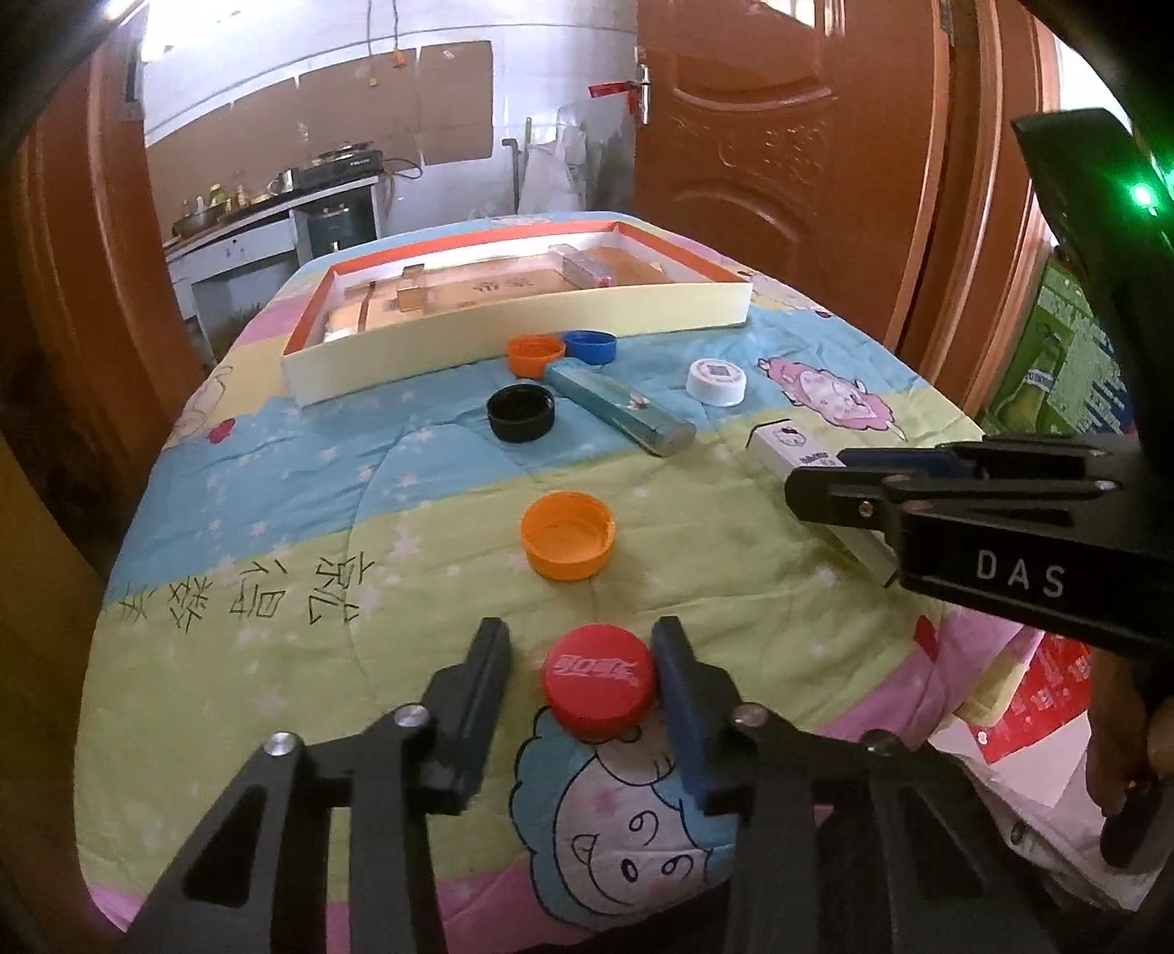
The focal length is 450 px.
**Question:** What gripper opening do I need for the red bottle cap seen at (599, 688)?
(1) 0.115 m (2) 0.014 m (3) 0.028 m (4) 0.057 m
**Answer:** 3

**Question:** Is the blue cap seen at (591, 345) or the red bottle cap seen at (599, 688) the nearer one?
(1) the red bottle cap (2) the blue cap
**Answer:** 1

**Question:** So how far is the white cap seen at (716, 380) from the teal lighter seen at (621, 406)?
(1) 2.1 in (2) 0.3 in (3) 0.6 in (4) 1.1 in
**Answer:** 1

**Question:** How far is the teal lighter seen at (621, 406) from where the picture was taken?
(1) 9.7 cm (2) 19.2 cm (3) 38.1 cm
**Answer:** 2

